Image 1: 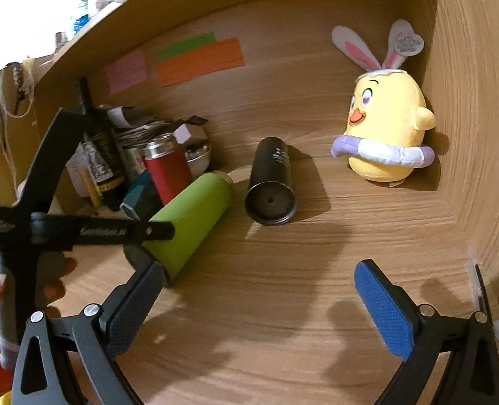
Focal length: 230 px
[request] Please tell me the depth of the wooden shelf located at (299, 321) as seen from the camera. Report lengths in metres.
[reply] approx. 0.170 m
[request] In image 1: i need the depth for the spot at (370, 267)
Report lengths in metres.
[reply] approx. 0.095 m
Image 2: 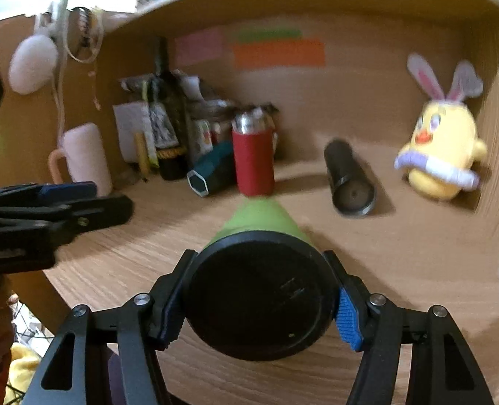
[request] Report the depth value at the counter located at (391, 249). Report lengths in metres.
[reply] approx. 0.233 m
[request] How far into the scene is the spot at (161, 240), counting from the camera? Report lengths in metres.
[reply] approx. 0.286 m
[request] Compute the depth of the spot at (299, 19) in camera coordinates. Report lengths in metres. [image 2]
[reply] approx. 0.361 m
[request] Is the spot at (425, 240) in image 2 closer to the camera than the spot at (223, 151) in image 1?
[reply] yes
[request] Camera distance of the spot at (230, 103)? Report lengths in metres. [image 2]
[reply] approx. 0.449 m
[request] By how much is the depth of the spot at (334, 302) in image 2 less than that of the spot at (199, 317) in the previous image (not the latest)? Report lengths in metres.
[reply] 0.110 m
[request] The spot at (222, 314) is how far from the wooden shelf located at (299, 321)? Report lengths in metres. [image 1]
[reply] approx. 0.070 m
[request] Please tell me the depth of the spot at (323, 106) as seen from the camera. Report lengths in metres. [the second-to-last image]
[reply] approx. 0.401 m
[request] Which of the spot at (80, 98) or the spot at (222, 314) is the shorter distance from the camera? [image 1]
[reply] the spot at (222, 314)
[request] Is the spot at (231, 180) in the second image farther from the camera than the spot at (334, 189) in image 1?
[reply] yes
